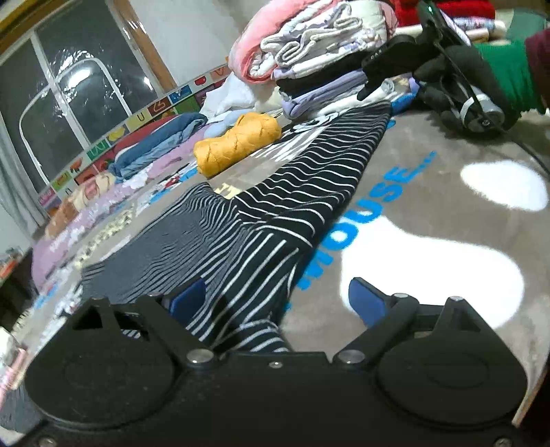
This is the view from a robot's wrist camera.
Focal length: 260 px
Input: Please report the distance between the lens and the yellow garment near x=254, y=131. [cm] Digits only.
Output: 49.5
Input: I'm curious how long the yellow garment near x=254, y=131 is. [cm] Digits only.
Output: 18.0
